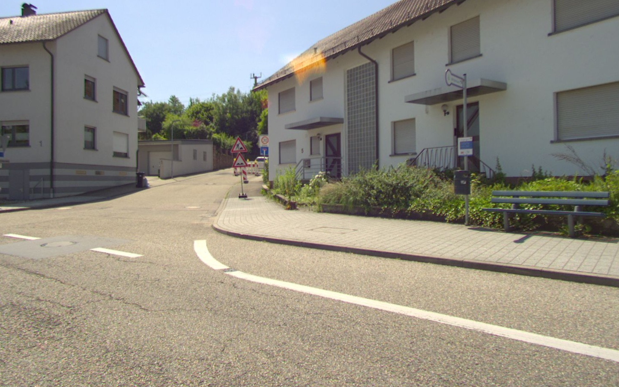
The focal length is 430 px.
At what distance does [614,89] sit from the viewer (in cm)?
1063

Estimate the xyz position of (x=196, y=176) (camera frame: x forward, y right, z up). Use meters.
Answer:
(39.00, -10.54, 1.54)

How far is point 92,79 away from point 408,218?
67.3ft

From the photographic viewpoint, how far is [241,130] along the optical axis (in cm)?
7630

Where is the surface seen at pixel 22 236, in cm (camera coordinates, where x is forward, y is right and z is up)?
(1009, -709, -104)

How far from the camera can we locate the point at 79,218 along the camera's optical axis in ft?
45.3

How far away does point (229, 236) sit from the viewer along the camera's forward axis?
9664 millimetres

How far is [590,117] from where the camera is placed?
36.5ft

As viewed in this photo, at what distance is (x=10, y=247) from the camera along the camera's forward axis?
28.3ft

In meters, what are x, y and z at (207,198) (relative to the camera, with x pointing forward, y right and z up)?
(22.05, -5.32, -0.27)

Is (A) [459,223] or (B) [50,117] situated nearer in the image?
(A) [459,223]

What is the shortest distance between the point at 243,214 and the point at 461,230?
287 inches

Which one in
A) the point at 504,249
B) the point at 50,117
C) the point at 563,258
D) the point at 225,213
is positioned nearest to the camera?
the point at 563,258

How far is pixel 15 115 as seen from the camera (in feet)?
67.2

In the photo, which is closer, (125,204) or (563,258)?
(563,258)

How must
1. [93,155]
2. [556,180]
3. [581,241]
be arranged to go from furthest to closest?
[93,155] → [556,180] → [581,241]

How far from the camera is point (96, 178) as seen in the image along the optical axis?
78.2 feet

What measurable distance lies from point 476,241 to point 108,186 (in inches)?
906

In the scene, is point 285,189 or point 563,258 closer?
point 563,258

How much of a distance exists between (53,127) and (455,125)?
61.0 ft

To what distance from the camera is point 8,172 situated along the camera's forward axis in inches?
807

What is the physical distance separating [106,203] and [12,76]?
8662 millimetres

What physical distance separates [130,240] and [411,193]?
714 centimetres
